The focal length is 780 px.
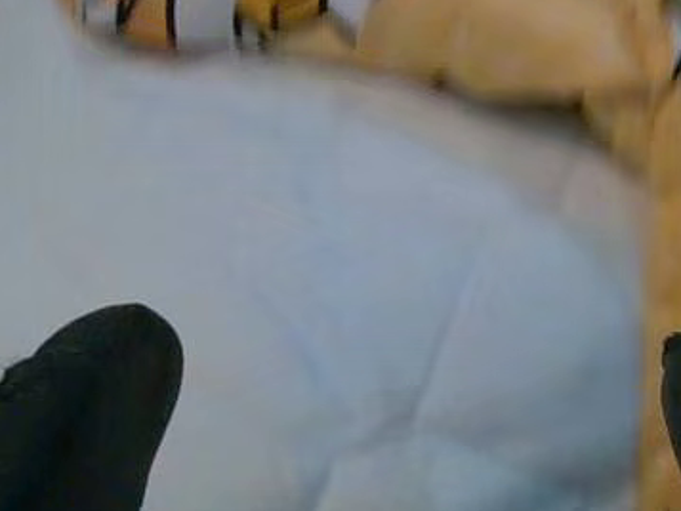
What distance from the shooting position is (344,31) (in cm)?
41.9

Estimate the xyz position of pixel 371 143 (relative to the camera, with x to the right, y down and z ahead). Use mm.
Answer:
(16, -55, 394)

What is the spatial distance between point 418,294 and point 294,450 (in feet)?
0.279

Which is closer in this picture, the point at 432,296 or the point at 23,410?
the point at 23,410

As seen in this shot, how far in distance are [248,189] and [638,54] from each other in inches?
7.46

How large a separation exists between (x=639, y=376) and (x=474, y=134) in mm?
138

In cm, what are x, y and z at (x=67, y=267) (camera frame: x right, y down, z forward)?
(-13.4, 0.7, 38.9)

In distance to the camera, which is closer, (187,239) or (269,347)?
(269,347)

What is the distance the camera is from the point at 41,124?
477mm

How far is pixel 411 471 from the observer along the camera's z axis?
314 millimetres

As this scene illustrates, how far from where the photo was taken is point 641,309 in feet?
1.061

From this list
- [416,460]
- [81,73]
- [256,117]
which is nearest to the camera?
[416,460]

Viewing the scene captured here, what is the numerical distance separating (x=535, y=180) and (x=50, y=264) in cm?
24.0

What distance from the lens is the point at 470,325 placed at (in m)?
0.330

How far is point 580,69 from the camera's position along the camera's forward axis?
0.325 metres

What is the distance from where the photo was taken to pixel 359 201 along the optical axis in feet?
1.222

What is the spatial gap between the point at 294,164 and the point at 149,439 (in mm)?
313

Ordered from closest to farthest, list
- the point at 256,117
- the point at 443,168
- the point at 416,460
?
1. the point at 416,460
2. the point at 443,168
3. the point at 256,117

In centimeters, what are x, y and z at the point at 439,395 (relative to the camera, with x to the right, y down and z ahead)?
(4.2, 5.9, 32.2)

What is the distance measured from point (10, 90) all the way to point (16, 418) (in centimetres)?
49.3

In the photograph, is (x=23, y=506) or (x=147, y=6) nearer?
(x=23, y=506)

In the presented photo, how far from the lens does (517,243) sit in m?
0.342

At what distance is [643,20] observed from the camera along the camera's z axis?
0.308 m
